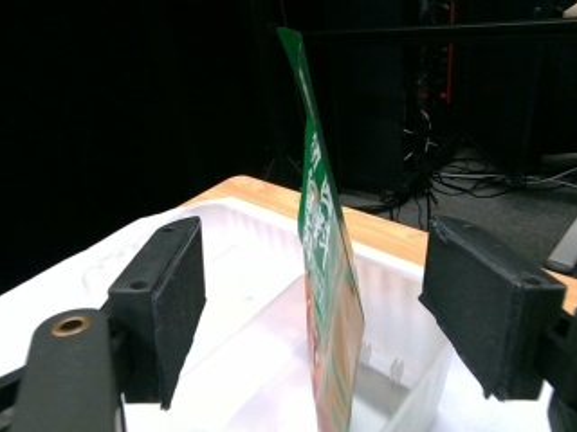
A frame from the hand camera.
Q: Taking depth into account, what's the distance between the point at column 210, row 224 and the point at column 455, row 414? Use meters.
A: 0.230 meters.
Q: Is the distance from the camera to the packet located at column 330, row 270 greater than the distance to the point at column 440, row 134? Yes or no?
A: No.
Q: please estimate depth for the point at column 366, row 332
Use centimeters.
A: 27.6 centimeters.
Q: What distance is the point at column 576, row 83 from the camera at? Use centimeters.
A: 162.3 centimeters.
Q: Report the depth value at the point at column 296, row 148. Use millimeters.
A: 1554 millimeters.
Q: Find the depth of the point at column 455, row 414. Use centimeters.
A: 24.8 centimeters.
